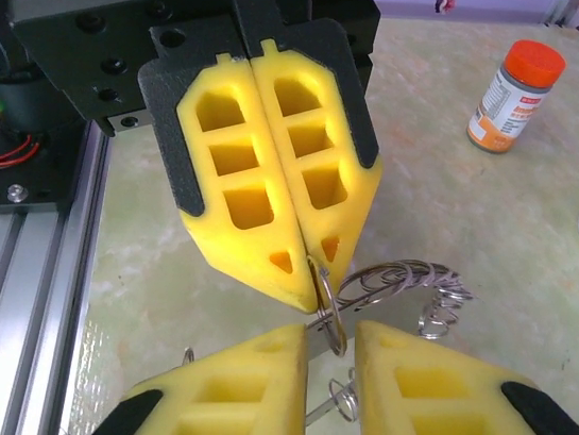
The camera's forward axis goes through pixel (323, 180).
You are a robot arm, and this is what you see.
Q1. Hey, could you tell me where the pill bottle sits relative to the gripper camera? Give me x, y, z in centimetres, with the axes defined as x right, y down, z forward.
A1. 18.8, -10.2, 37.2

Q2. pos of the metal strip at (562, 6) relative to cam, x right, y down, z forward, in centimetres
A2. 43.5, -31.6, 74.5

